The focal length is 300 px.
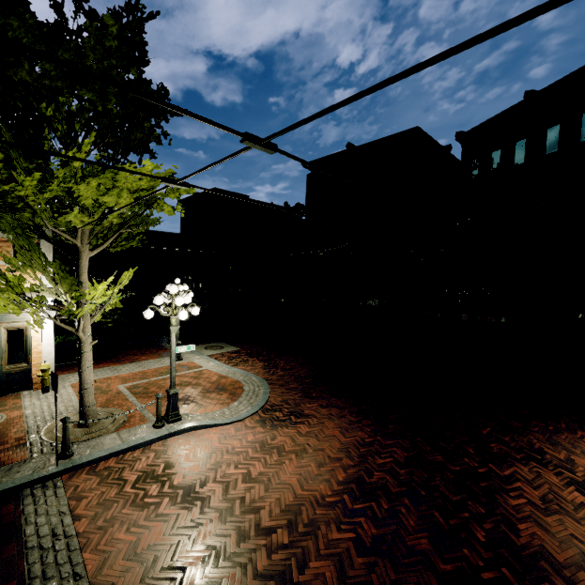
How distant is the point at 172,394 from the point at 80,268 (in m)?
4.01

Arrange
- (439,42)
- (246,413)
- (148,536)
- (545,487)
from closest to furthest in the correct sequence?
(148,536)
(545,487)
(246,413)
(439,42)

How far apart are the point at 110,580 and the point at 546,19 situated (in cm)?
10118

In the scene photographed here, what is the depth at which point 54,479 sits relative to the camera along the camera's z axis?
6.00 metres

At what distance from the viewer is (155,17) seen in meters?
6.68

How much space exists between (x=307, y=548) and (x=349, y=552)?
65 cm

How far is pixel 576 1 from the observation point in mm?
58946

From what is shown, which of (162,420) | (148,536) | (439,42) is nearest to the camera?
(148,536)

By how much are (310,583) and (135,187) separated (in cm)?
804

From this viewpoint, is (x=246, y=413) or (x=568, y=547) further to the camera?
(x=246, y=413)

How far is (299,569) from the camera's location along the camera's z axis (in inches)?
171

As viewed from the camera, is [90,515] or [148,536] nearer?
[148,536]

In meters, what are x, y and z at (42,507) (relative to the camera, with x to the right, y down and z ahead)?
(-4.39, 3.78, 5.30)

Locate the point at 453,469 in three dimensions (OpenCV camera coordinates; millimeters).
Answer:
(3602, 3956, 6757)

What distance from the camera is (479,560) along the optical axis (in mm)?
4581

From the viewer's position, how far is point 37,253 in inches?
255

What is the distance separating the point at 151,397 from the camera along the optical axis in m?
9.65

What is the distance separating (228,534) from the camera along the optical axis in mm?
4869

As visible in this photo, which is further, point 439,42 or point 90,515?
point 439,42

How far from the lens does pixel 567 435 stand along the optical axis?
8.43 metres

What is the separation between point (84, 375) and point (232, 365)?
654cm

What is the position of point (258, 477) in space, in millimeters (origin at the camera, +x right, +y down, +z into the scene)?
(-699, 3838, 6252)

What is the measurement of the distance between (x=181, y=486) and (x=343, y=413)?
504 cm
